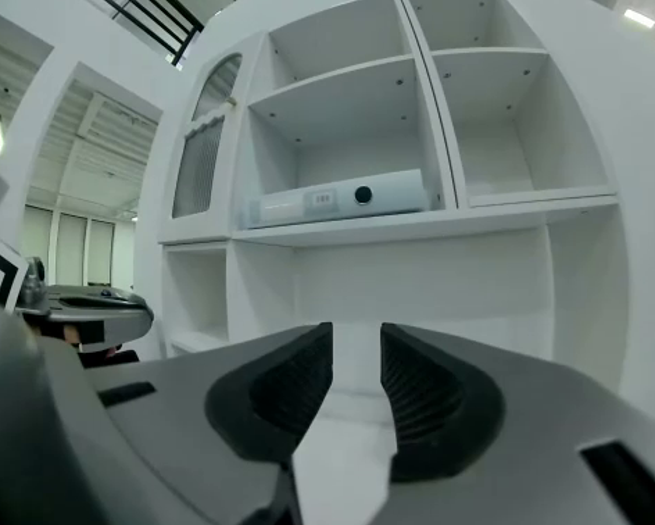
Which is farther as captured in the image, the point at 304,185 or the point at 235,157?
the point at 304,185

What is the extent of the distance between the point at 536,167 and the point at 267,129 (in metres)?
0.701

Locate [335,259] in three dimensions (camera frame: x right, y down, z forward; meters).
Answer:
(0.021, -0.009, 0.579)

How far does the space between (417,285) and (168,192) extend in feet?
2.334

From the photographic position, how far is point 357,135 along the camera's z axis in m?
0.534

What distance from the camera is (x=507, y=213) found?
0.217 meters

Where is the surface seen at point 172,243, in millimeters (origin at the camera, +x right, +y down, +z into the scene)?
(-403, -35, 492)

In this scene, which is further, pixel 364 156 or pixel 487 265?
pixel 364 156

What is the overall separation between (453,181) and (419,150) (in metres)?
0.305

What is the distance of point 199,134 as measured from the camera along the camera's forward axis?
0.474 m

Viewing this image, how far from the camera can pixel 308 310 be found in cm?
61.3

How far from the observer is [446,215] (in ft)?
0.825

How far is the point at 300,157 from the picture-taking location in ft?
2.052

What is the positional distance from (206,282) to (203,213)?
298 mm

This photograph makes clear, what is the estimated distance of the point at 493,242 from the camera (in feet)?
1.371

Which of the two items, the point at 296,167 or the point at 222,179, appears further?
the point at 296,167

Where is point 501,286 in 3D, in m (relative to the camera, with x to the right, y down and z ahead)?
(0.418, 0.076, 0.413)

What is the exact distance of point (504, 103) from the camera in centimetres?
30.9

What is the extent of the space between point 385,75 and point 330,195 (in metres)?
0.288

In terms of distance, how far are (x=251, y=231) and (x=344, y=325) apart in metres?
0.350

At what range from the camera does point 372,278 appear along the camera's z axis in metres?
0.540
